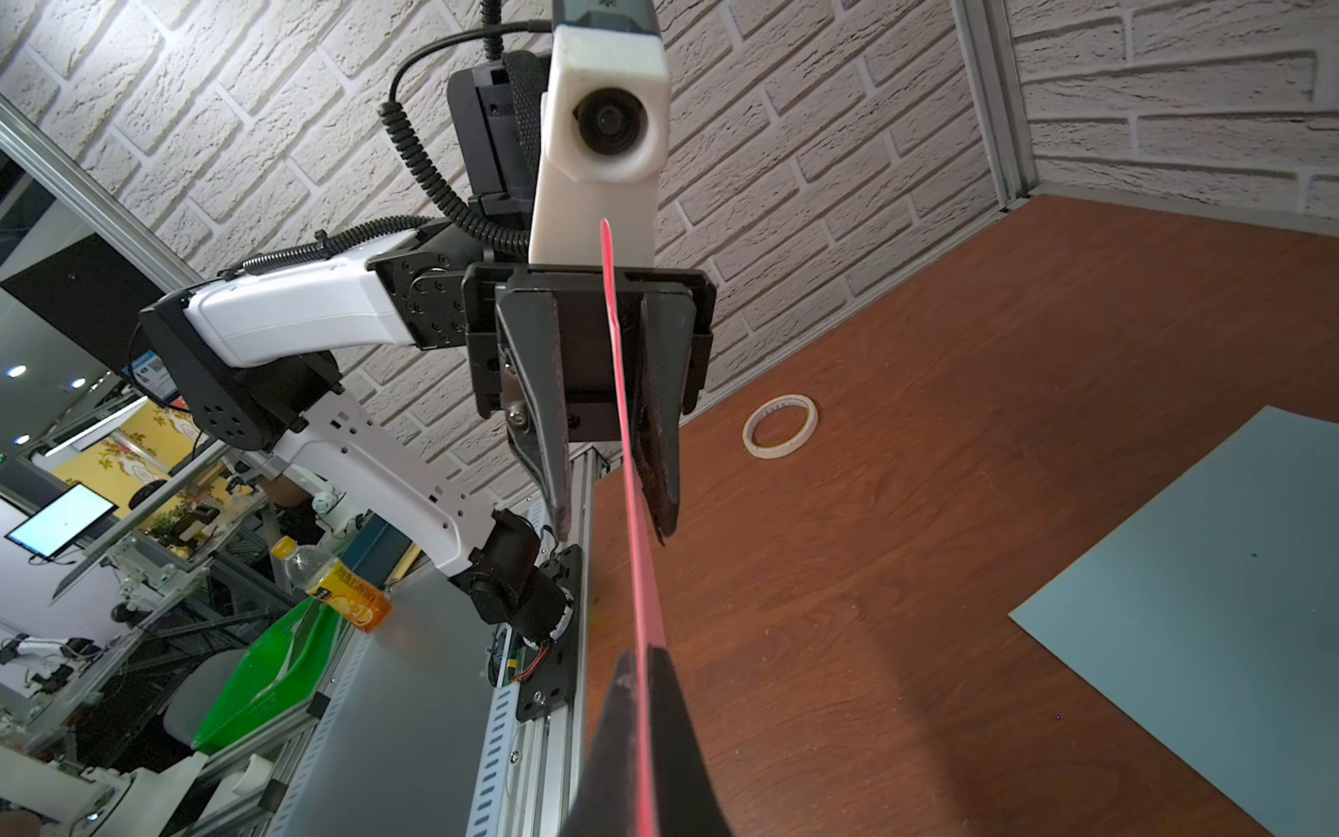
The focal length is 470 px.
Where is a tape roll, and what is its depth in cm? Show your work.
Position in the image: (783, 402)
Endpoints: (744, 444), (816, 408)
Size in the image = sqrt((816 - 744)^2 + (444 - 408)^2) = 80 px
Physical size: about 9.3 cm
Distance from the camera = focal length * physical size / size in the image = 470 * 9.3 / 80 = 54.6 cm
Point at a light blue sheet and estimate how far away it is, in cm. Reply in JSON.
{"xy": [1192, 614], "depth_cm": 25.5}
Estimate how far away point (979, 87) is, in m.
0.583
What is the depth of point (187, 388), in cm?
35.8
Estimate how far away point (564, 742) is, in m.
0.432
